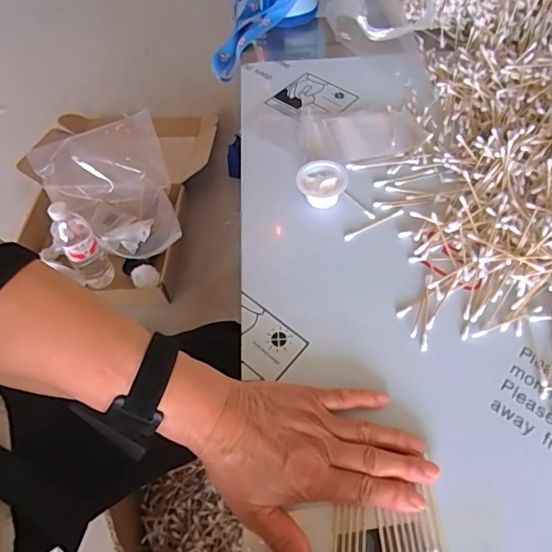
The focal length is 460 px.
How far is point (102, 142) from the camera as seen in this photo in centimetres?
104.4

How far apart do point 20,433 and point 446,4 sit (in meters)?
0.673

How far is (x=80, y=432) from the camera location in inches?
14.98

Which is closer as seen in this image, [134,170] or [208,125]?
[134,170]

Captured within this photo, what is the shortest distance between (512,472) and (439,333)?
11.7 centimetres

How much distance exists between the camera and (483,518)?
345 mm

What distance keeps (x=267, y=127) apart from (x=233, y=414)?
367 mm

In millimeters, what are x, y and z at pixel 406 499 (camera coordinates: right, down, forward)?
(93, 155, 337)

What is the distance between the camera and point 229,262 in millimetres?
1051

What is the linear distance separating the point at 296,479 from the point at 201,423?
0.249 feet

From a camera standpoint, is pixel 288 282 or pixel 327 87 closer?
pixel 288 282

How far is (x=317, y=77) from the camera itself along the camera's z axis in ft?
2.054

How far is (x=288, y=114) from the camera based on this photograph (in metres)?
0.582

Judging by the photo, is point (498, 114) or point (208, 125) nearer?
point (498, 114)

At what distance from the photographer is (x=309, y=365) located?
40.7 centimetres

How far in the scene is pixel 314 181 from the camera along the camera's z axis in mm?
491

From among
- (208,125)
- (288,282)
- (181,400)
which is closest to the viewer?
(181,400)

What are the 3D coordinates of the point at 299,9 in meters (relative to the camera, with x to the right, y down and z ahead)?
(0.038, -0.422, 0.682)

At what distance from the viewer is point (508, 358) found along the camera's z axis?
393 mm

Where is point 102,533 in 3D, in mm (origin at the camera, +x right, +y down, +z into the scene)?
(-256, 381, 761)

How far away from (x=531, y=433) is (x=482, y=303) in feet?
0.366

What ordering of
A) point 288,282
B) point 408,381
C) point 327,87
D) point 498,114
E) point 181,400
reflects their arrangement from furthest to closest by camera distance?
point 327,87 > point 498,114 > point 288,282 > point 408,381 > point 181,400

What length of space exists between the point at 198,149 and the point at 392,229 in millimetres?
892
